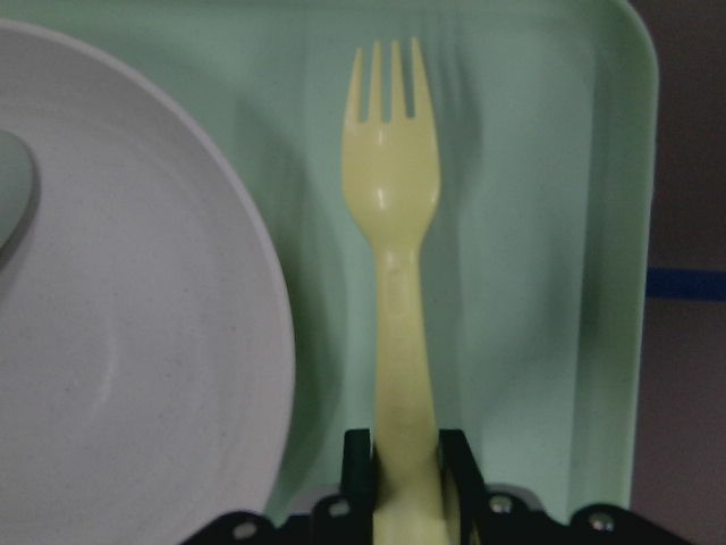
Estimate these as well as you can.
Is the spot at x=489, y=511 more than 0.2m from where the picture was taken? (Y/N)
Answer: N
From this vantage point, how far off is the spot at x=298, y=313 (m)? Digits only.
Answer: 0.174
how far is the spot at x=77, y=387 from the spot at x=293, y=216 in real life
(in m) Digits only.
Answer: 0.090
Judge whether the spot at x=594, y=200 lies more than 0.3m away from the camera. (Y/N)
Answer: N
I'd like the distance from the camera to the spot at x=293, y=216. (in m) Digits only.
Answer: 0.172
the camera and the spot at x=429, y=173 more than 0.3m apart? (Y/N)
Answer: N
